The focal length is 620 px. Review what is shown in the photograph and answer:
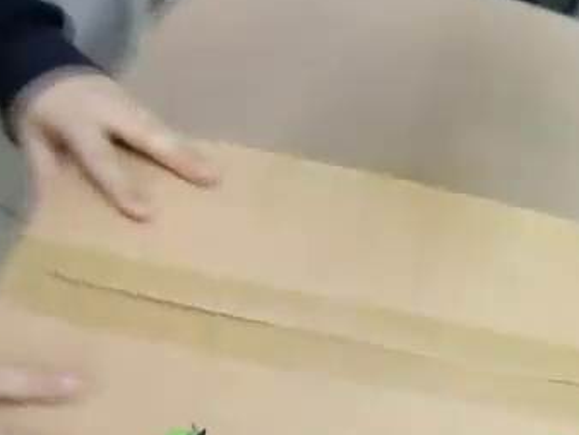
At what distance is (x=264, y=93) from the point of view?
1.972ft

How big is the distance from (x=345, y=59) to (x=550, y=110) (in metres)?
0.224

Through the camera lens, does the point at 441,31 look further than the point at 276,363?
Yes

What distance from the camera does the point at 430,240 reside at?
1.169ft

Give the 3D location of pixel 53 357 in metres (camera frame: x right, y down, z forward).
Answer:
(-0.122, 0.069, 0.299)

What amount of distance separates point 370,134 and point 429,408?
1.081 ft

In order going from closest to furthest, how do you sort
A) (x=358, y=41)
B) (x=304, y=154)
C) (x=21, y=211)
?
(x=304, y=154), (x=358, y=41), (x=21, y=211)

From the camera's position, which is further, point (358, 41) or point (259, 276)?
point (358, 41)

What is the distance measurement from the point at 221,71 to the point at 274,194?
289 millimetres

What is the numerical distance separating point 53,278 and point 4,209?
4.857ft

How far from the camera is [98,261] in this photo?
338 millimetres

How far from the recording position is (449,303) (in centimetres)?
32.6

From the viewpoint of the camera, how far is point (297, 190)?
0.377 metres

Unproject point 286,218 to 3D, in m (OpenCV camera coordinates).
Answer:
(-0.002, 0.000, 0.363)

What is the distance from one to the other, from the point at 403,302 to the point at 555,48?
0.525 metres

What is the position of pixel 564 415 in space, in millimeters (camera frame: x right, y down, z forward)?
(140, 98, 283)

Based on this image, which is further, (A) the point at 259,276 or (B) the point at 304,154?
(B) the point at 304,154

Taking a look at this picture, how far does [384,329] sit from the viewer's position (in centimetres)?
31.5

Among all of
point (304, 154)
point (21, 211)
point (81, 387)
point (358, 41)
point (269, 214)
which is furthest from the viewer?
point (21, 211)

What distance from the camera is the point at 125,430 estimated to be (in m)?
0.275

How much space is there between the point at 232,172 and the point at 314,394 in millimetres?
155

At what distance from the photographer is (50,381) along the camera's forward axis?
283 millimetres

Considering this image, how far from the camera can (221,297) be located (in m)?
0.326
